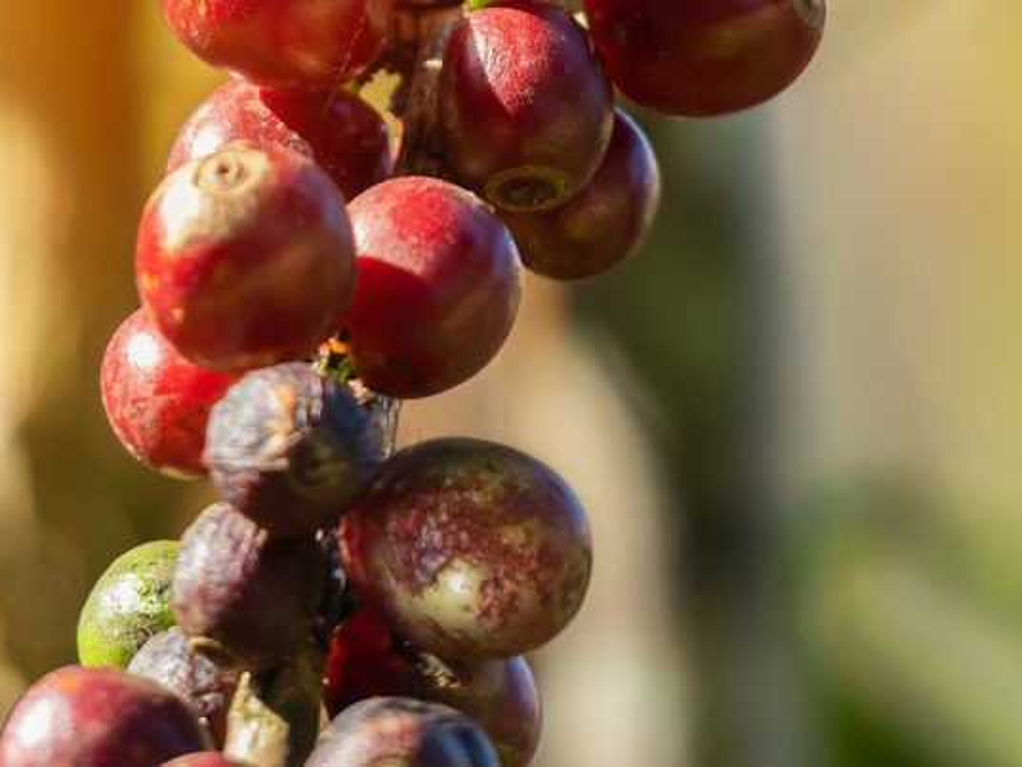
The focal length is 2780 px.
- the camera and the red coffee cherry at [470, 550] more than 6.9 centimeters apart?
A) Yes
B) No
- A
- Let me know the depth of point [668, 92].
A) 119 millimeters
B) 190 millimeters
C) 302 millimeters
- B
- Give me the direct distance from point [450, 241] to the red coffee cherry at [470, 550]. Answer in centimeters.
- 1.9 centimeters
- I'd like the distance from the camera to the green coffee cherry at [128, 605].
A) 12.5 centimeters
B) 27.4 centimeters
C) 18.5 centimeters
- C
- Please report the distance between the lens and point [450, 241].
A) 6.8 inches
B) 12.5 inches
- A
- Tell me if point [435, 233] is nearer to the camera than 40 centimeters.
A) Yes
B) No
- A
